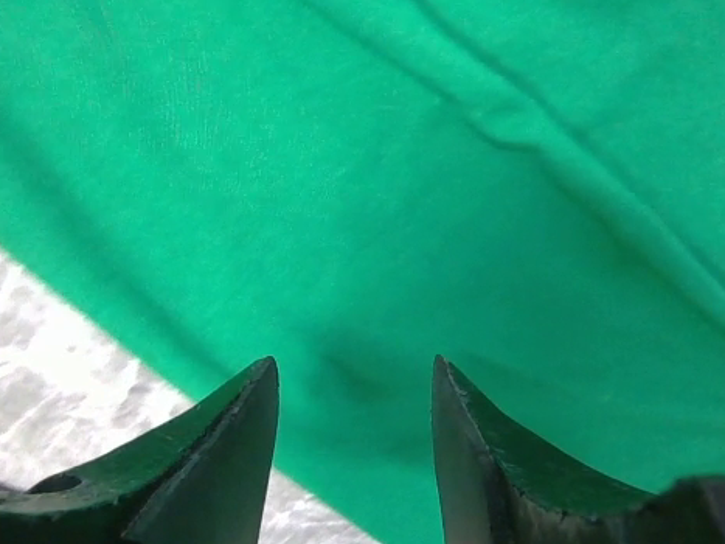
Input: what is distance of point (348, 348) to the camera
(Unit: cm) Answer in JSON.
Output: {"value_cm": 18}
Input: i need the depth for point (606, 465)
(Unit: cm) Answer in JSON.
Output: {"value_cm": 19}
Input: At what distance from the camera does point (303, 5) appear (cm)? Answer in JSON.
Output: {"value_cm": 15}
Input: Camera-to-point (311, 0) range (cm)? Answer in JSON.
Output: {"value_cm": 15}
Input: Judging by depth only, is point (301, 457) nearer to the viewer than point (188, 61)? Answer in JSON.
Output: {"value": false}
Input: the depth at point (235, 356) (cm)? Answer in JSON.
Output: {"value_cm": 18}
